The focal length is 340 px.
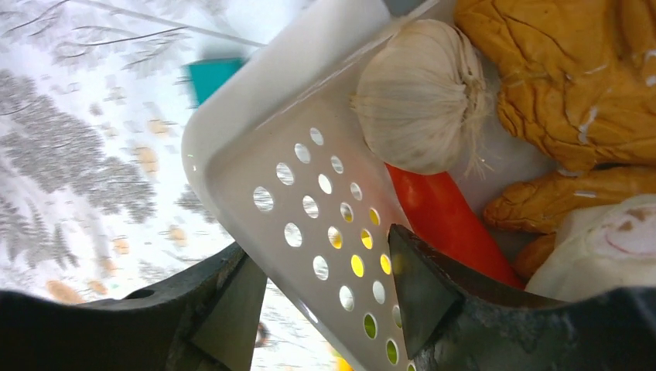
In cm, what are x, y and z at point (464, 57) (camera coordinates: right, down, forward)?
(4.8, -4.8, 12.1)

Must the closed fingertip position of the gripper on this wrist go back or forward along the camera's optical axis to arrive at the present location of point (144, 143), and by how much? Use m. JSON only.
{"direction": "forward", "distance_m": 0.047}

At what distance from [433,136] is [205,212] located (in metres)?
0.150

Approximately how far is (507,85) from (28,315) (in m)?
0.144

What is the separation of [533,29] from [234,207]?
114 mm

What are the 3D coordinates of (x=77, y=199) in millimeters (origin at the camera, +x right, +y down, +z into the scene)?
(-184, 7, 240)

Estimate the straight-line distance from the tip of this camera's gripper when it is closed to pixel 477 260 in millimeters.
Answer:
71

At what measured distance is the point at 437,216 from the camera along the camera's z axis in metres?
0.156

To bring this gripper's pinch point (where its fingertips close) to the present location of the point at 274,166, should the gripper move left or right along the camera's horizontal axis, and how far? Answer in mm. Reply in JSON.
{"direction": "left", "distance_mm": 19}

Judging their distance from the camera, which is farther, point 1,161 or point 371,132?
point 1,161

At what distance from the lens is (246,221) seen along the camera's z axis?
101mm

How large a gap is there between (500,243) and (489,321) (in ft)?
0.411

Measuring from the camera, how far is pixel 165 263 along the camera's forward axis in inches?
9.94

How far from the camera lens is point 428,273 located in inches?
3.45

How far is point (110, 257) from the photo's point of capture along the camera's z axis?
10.56 inches

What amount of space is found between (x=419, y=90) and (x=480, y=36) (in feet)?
0.096

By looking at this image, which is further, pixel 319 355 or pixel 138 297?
pixel 319 355

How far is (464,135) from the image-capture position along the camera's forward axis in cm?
14.0

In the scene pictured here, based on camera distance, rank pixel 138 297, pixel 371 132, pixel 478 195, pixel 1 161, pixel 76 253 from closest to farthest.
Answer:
pixel 138 297, pixel 371 132, pixel 478 195, pixel 1 161, pixel 76 253

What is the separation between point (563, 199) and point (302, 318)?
18.3 cm

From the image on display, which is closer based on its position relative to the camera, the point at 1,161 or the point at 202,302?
the point at 202,302

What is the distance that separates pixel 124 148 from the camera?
202mm

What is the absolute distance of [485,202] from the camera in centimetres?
15.7

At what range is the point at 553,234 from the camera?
14.4 cm

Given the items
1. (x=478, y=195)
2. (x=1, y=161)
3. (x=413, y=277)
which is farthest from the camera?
(x=1, y=161)

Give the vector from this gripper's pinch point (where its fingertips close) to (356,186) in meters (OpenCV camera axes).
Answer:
(0.012, -0.020, 0.005)

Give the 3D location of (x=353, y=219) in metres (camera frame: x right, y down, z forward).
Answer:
(0.010, 0.013, 0.147)
